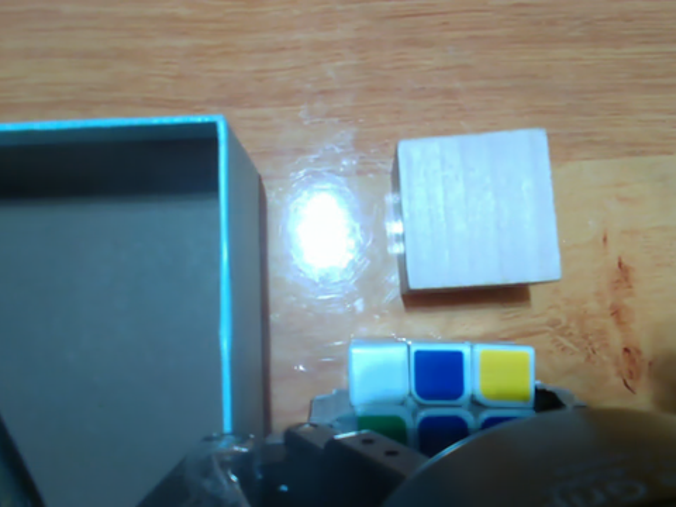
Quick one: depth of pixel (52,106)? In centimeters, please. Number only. 26.5
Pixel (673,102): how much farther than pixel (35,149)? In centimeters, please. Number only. 5.6
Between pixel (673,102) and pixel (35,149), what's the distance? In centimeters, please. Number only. 24.1
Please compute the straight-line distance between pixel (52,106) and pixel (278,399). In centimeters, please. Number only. 15.3
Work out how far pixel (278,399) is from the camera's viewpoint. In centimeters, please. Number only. 25.1
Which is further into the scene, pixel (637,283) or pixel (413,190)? pixel (637,283)
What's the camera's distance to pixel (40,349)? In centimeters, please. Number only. 25.2
